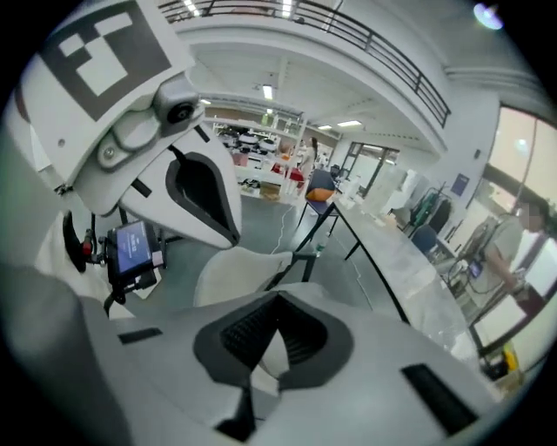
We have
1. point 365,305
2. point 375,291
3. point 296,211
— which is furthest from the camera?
point 296,211

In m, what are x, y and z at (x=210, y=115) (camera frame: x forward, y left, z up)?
(4.652, 3.319, 5.163)

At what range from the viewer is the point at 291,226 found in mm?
1861

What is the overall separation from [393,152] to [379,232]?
4.825m

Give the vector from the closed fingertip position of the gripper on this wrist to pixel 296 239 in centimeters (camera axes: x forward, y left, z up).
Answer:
(153.9, -20.6, -13.8)

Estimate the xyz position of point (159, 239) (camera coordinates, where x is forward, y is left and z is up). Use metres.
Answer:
(1.007, 1.183, -0.146)

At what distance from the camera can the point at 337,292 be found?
3.741ft

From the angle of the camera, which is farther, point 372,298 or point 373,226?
point 372,298

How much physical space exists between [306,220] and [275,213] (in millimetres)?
521

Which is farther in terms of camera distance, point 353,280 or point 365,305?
point 353,280

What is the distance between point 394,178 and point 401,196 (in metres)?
0.623

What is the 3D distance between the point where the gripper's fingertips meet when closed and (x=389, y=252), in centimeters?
72.4

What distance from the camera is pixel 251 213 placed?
1.881m

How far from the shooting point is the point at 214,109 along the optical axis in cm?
450.0

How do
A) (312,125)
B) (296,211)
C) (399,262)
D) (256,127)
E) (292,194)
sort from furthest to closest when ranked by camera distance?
1. (312,125)
2. (292,194)
3. (296,211)
4. (256,127)
5. (399,262)

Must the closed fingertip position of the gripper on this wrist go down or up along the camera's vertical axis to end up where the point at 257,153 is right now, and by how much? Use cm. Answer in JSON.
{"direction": "up", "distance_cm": 117.8}

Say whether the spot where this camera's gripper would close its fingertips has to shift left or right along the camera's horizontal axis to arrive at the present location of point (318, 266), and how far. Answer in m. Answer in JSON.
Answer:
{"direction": "right", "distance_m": 0.427}

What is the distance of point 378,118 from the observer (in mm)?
2439

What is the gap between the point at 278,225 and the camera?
1.813 meters

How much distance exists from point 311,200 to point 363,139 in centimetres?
538.1

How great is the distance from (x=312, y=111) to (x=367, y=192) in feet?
12.025

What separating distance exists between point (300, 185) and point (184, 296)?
276.3 centimetres

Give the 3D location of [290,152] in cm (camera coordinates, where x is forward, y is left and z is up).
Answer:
(228.7, -18.1, 138.3)

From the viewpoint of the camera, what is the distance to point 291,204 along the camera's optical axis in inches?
96.48

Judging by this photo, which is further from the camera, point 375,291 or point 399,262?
point 375,291

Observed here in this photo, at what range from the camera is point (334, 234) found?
196.4 centimetres

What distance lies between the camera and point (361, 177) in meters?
4.700
